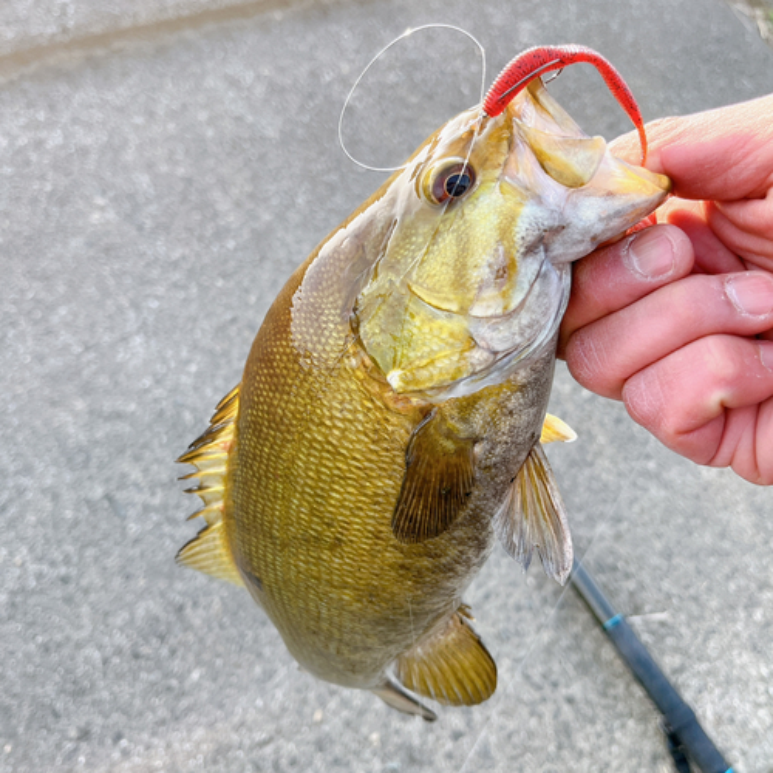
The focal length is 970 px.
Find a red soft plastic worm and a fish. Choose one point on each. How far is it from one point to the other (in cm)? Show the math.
Red soft plastic worm: pixel (558, 62), depth ≈ 29.4 cm
Fish: pixel (413, 402), depth ≈ 33.4 cm
Offset in the image plane ≈ 11.3 cm
Depth offset = 33.4 - 29.4 = 4.0 cm
Distance = √(offset in the image plane² + depth offset²) = √(11.3² + 4.0²) = 12.0 cm
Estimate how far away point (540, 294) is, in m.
0.31
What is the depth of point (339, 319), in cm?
33.5
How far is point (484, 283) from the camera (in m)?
0.31
